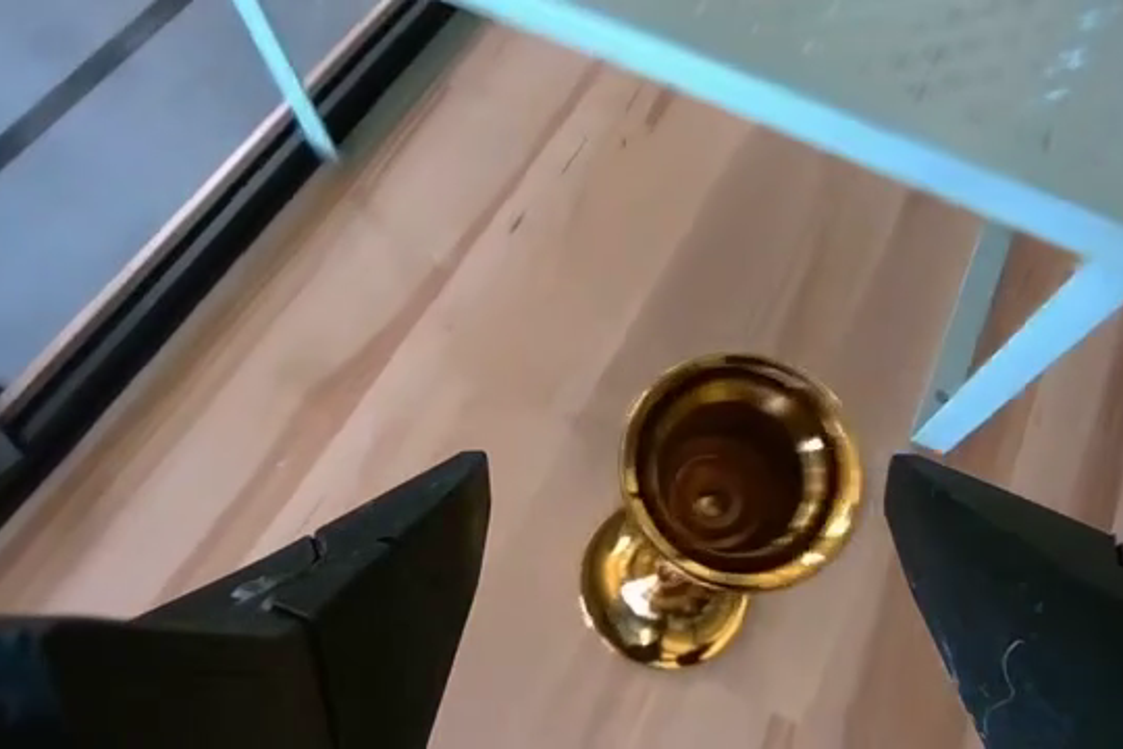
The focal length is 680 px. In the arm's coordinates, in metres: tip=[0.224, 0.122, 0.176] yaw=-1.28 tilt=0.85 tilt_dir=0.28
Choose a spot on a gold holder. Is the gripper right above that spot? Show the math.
Gold holder: pixel (730, 527)
Spot straight below the gripper: (692, 497)
Offset right in the image ≈ 0.004 m
Offset up in the image ≈ -0.007 m
Image right, in the arm's axes = (cos(yaw), sin(yaw)) = (cos(-1.28), sin(-1.28)) = (0.287, -0.958)
Image up, in the arm's axes = (-sin(yaw), cos(yaw)) = (0.958, 0.287)
Move = offset right × image right + offset up × image up = 0.004 × (0.287, -0.958) + (-0.007) × (0.958, 0.287) = (-0.006, -0.006) m
New position = tip + move = (0.224, 0.122) + (-0.006, -0.006) = (0.218, 0.116) m
Distance to move = √((-0.006)² + (-0.006)²) = 0.008 m
Lined up (within 0.02 m)? 0.008 < 0.02, so yes
